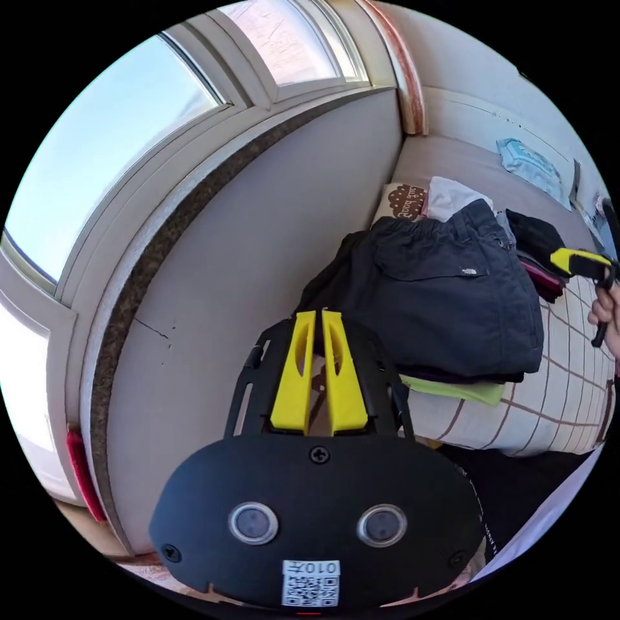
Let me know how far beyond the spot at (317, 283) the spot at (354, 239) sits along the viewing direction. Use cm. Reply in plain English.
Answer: Measured from the camera, the spot at (354, 239) sits behind the spot at (317, 283) by 6.4 centimeters.
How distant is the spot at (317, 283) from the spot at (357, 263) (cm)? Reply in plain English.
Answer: distance from the spot at (357, 263) to the spot at (317, 283) is roughly 9.9 centimeters
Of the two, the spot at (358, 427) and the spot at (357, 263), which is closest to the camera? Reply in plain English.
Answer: Depth-wise, of the spot at (358, 427) and the spot at (357, 263), the nearer is the spot at (358, 427).
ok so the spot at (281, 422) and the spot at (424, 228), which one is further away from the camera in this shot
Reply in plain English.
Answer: Comparing the spot at (424, 228) and the spot at (281, 422), the more distant object is the spot at (424, 228).
